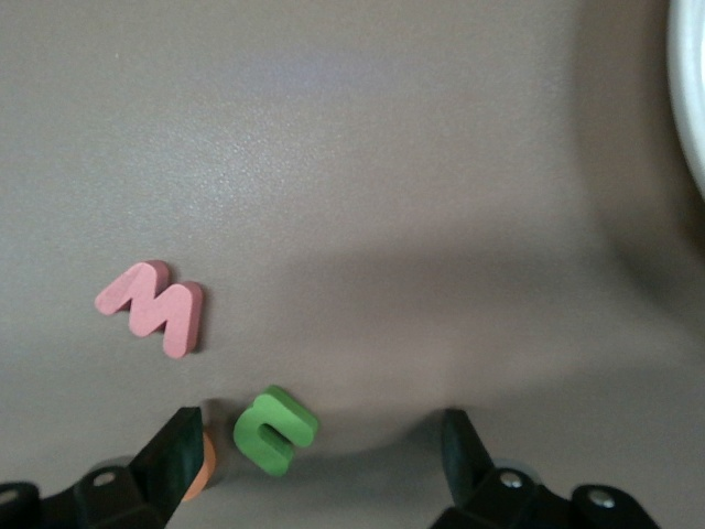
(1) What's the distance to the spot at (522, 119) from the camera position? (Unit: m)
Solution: 0.134 metres
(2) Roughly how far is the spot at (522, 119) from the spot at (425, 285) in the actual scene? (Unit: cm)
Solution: 6.1 centimetres
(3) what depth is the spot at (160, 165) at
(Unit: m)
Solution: 0.146 metres
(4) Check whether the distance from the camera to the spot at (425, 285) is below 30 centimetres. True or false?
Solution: true
